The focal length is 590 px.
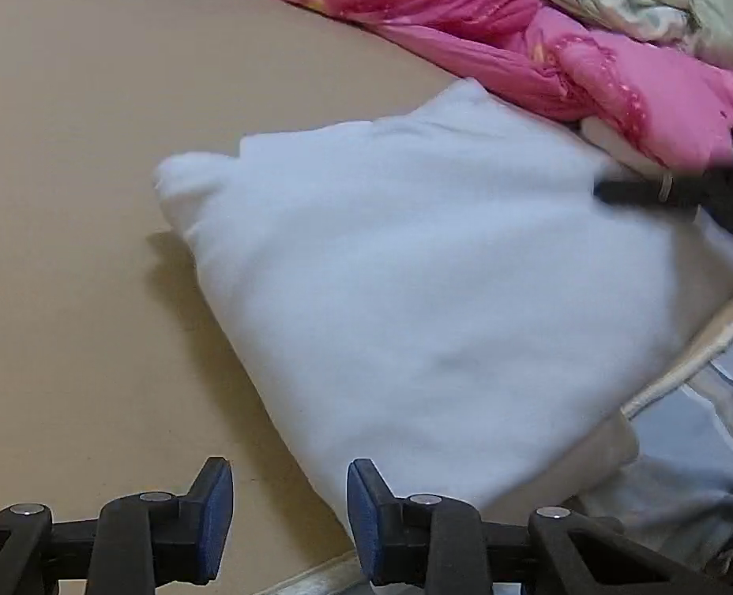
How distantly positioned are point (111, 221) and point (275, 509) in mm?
229

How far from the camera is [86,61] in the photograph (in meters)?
0.587

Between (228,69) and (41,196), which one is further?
(228,69)

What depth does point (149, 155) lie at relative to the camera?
45.3cm

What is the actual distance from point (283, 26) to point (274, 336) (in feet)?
3.010

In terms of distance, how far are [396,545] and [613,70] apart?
110.4 centimetres

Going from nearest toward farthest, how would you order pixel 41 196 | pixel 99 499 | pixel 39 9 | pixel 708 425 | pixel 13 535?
pixel 13 535, pixel 99 499, pixel 41 196, pixel 708 425, pixel 39 9

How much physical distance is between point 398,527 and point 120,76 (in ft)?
2.024

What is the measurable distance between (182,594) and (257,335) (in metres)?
0.110

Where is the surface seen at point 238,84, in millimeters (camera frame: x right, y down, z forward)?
(-146, -254, 657)

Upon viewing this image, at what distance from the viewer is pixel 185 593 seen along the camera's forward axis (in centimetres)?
19.9

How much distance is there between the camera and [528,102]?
1.097 meters

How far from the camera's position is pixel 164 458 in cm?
24.2

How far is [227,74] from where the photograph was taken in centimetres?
67.6

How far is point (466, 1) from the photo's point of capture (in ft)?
3.647

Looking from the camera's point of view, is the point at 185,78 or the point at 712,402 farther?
the point at 185,78

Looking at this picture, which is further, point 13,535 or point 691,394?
point 691,394

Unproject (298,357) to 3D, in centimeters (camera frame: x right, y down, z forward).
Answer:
(-2.7, 2.4, 23.0)

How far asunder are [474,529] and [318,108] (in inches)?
24.84

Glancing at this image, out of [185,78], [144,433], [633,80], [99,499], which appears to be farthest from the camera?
[633,80]

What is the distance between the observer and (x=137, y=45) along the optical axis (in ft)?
2.227

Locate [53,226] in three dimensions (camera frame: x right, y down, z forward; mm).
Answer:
(-200, -48, 341)

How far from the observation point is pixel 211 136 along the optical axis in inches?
20.27
